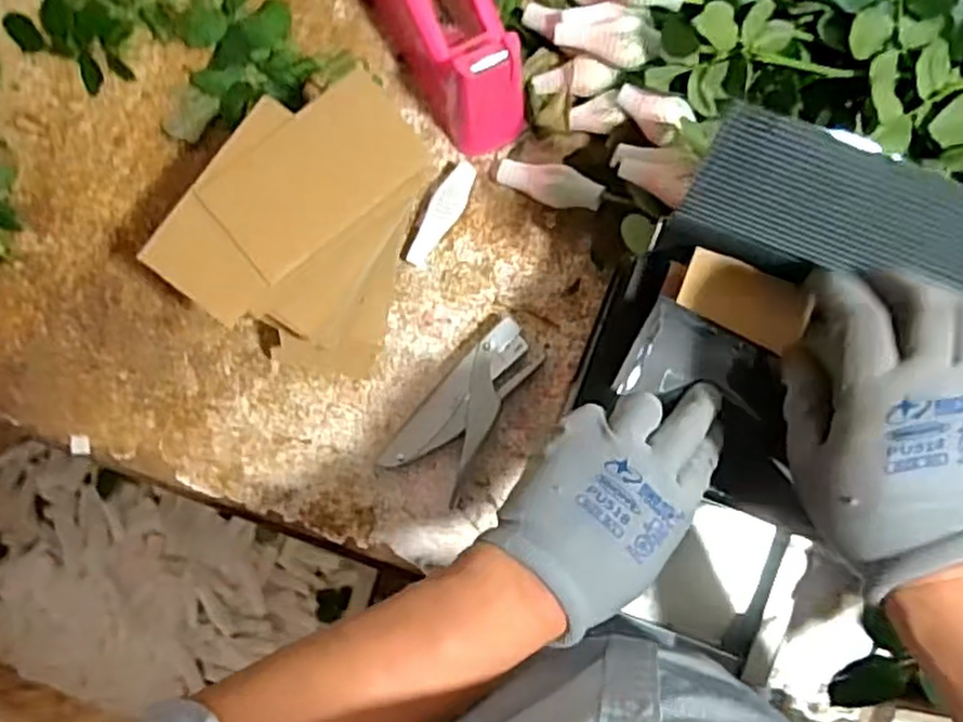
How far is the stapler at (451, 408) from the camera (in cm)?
58.6
